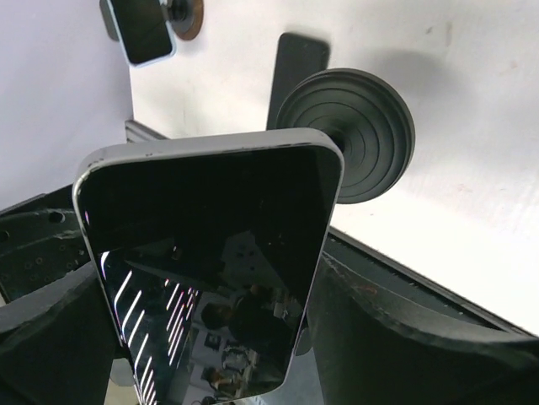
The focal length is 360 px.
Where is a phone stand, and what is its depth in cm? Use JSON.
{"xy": [344, 103], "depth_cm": 27.4}
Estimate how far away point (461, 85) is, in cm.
30.6
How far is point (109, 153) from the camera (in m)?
0.089
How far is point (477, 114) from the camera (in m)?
0.304
